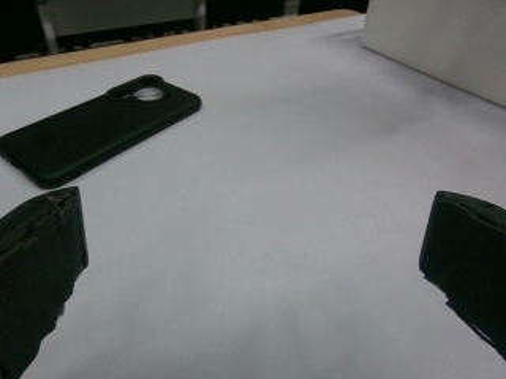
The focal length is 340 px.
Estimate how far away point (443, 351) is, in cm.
16.2
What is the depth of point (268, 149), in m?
0.280
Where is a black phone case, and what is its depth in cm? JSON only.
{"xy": [57, 147], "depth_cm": 25.6}
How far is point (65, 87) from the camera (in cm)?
34.9
